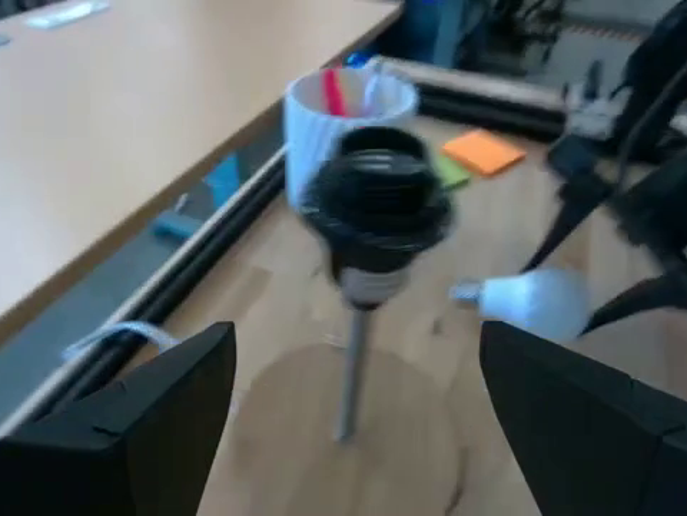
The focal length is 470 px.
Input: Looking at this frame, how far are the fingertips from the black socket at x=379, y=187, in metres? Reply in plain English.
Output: Straight-line range from the fingertips to the black socket at x=379, y=187: 0.053 metres.
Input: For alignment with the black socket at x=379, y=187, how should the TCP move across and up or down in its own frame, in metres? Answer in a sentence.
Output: To center the black socket at x=379, y=187 on the tool axis, the gripper moves 0.007 metres to the right and 0.029 metres up.
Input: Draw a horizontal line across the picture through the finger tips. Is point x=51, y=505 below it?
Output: Yes.
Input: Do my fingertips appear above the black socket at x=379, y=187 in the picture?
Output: No.
